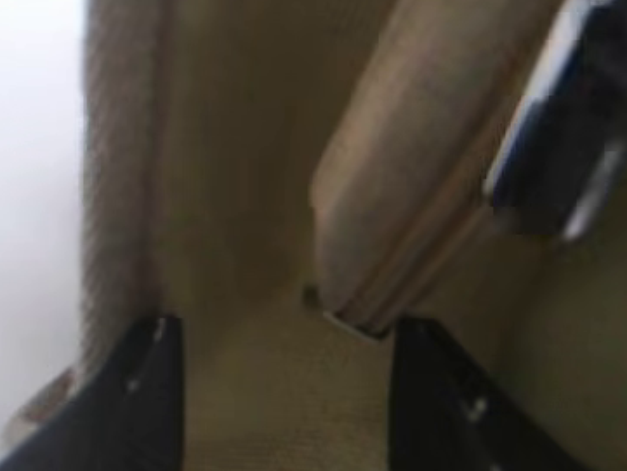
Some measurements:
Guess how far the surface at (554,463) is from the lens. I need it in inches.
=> 3.4 inches
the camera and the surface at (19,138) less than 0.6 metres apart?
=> yes
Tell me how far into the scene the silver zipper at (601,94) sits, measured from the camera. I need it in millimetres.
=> 80 millimetres
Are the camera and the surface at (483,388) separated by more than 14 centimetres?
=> no
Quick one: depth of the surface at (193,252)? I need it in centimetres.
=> 11.9 centimetres
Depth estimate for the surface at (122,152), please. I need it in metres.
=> 0.102 metres
